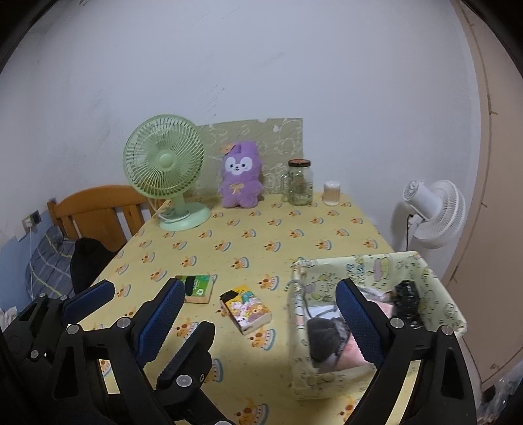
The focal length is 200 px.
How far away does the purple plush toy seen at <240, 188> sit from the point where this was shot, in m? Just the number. 0.630
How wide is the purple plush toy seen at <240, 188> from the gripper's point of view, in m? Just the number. 0.124
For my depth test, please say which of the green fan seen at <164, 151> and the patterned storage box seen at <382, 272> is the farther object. green fan
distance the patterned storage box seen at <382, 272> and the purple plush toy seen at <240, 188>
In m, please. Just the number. 0.487
